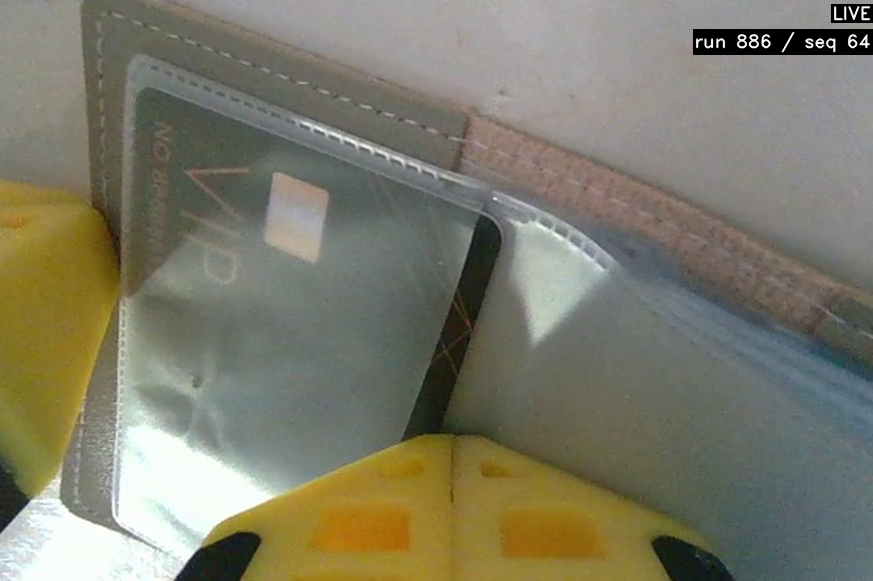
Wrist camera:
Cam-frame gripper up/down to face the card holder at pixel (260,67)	Up
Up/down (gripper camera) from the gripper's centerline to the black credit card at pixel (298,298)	Up
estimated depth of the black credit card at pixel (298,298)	9.1 cm
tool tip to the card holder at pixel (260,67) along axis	1.6 cm
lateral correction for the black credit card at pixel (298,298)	Left
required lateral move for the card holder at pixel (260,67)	Left
